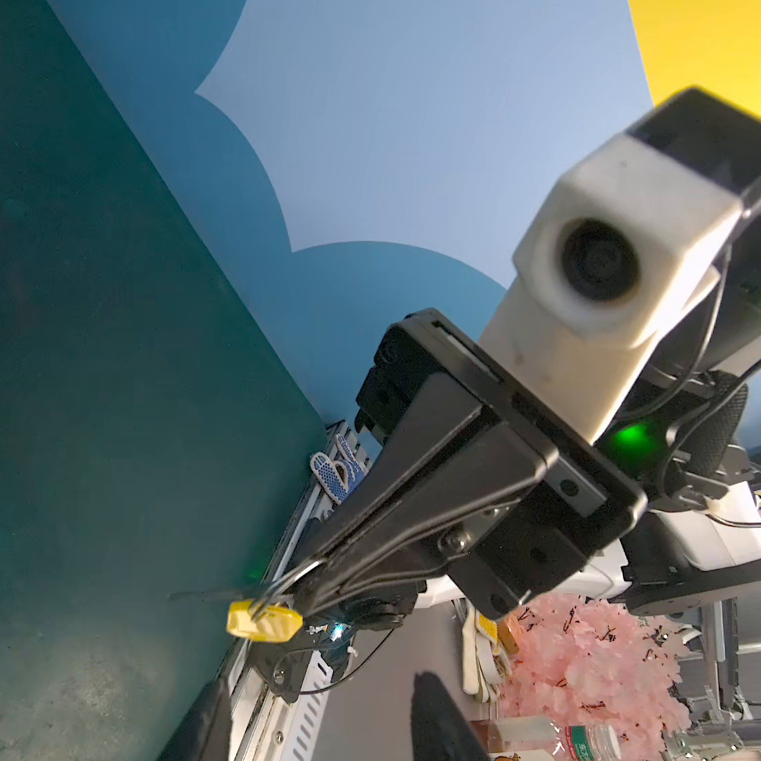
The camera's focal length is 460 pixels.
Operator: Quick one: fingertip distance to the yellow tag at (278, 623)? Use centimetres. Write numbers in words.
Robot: Five centimetres
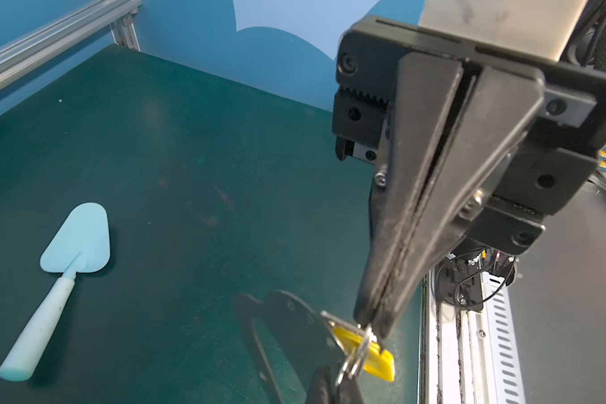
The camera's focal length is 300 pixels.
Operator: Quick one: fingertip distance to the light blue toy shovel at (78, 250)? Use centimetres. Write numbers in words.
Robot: Forty-two centimetres
